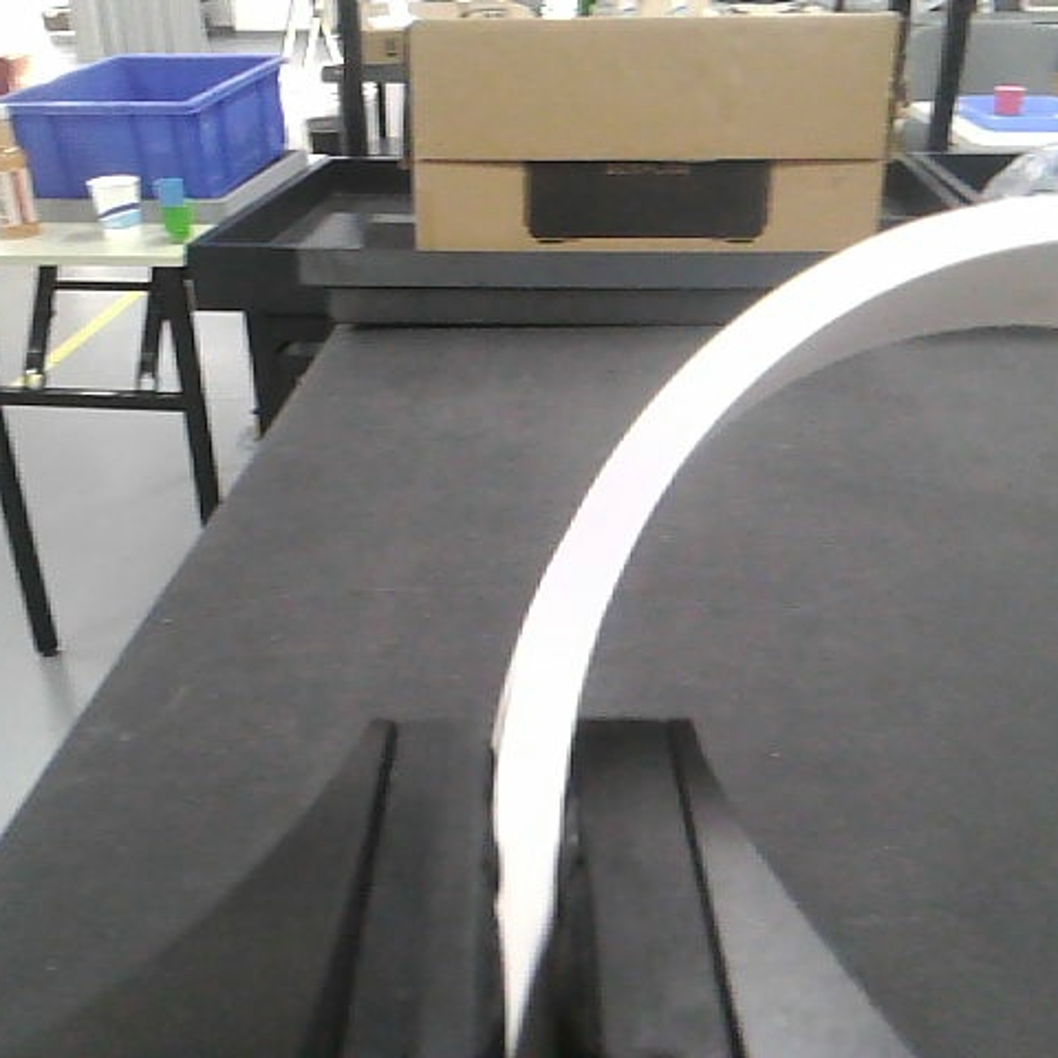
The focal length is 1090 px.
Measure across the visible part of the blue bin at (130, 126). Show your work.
Real span ≈ 45.5 cm
Edge pixels: (14, 126), (283, 126)
Span in pixels = 283 − 14 = 269 px
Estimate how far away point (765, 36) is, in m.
1.009
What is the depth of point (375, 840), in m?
0.088
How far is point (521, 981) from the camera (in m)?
0.084
